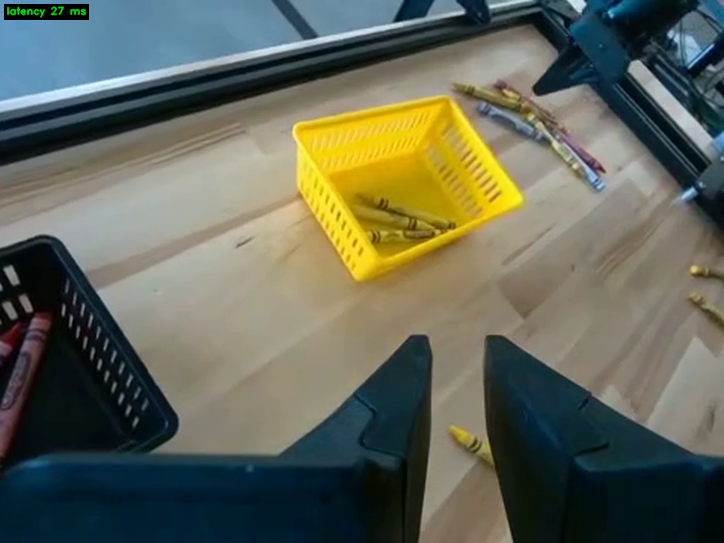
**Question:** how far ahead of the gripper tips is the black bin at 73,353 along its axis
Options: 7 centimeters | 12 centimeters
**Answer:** 12 centimeters

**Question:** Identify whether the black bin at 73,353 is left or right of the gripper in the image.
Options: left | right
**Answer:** left

